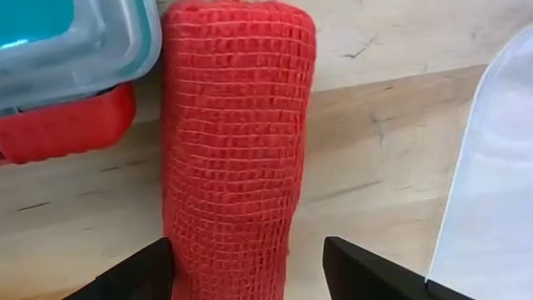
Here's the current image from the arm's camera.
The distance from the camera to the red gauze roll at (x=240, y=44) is 0.074 metres.
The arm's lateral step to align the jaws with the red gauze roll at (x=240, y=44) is 0.006 metres to the left.
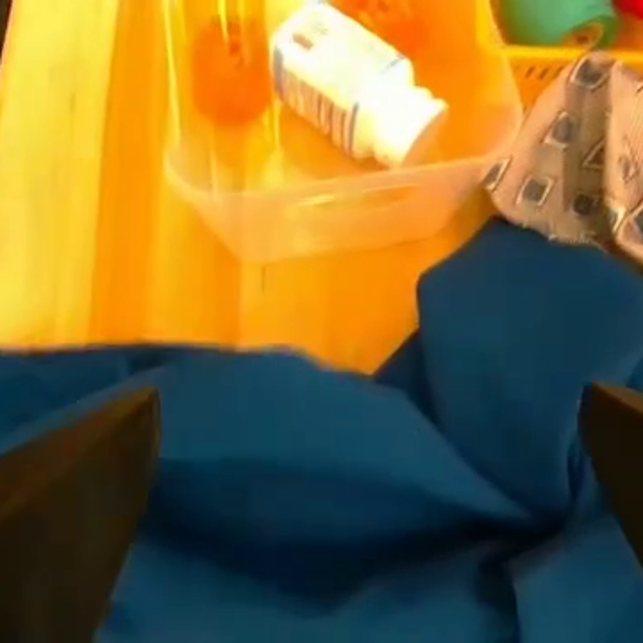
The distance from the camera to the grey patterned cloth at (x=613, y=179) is 0.230 metres.
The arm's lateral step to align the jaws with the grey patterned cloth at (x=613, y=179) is 0.102 metres to the right.
